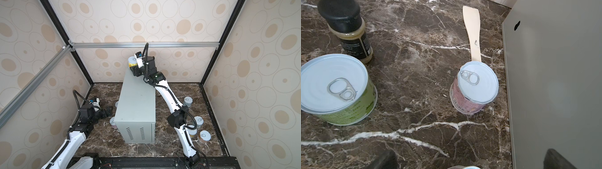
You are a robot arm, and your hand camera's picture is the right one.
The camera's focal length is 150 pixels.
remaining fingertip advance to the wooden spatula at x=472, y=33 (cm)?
32.6 cm
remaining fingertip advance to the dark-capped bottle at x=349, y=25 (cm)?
13.4 cm
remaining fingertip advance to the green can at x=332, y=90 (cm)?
9.3 cm
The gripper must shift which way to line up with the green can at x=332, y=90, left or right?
left
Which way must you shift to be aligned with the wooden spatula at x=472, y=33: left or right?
right
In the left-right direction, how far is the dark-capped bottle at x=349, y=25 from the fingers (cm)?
left by 15.0 cm
